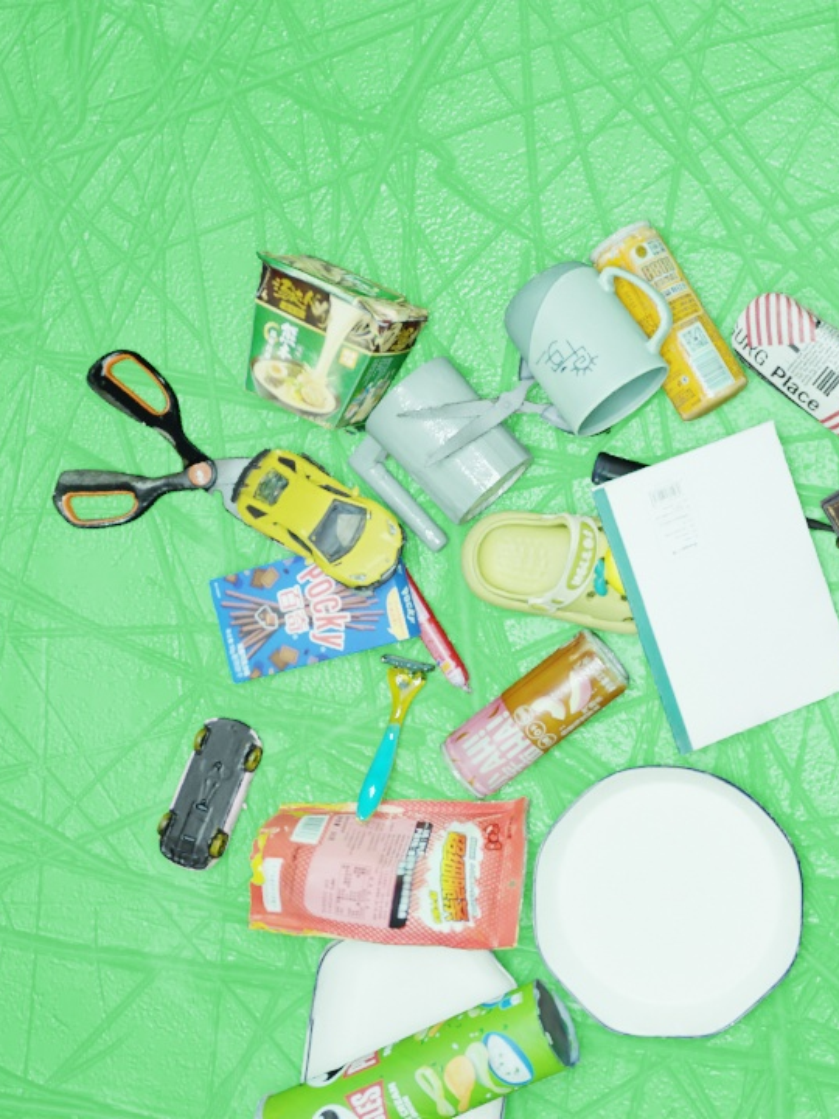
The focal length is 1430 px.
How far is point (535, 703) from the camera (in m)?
1.053
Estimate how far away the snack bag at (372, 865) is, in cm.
108.4
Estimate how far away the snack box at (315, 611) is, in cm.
111.0
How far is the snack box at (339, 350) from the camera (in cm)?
108.0
